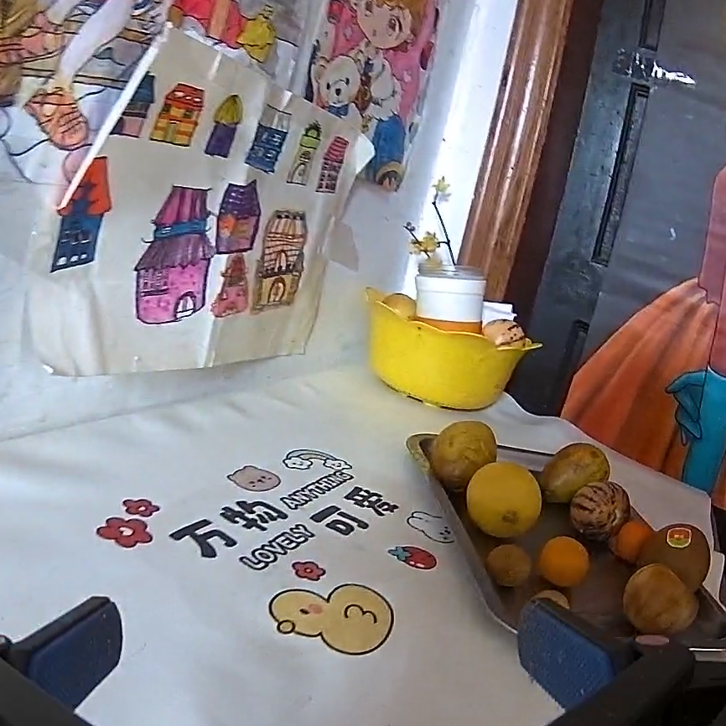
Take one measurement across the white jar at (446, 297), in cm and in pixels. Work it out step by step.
Physical size: about 7.8 cm
Opposite edges: (417, 296), (484, 299)
Size in the image = sqrt((484 - 417)^2 + (299 - 296)^2) = 67 px
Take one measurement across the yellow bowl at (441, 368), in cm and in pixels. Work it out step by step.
Physical size: about 17.1 cm
Opposite edges: (369, 336), (507, 381)
Size in the image = sqrt((507 - 369)^2 + (381 - 336)^2) = 145 px
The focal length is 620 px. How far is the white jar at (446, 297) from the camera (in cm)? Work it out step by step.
Distance from the camera = focal length * physical size / size in the image = 620 * 7.8 / 67 = 72.2 cm
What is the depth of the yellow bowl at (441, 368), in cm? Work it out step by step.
Distance from the camera = focal length * physical size / size in the image = 620 * 17.1 / 145 = 73.1 cm
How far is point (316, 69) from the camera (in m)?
0.515
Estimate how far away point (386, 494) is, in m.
0.476
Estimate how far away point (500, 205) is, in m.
0.760
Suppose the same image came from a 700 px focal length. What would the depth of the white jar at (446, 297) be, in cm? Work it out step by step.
Distance from the camera = focal length * physical size / size in the image = 700 * 7.8 / 67 = 81.5 cm
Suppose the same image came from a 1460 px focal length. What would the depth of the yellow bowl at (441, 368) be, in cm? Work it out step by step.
Distance from the camera = focal length * physical size / size in the image = 1460 * 17.1 / 145 = 172.2 cm
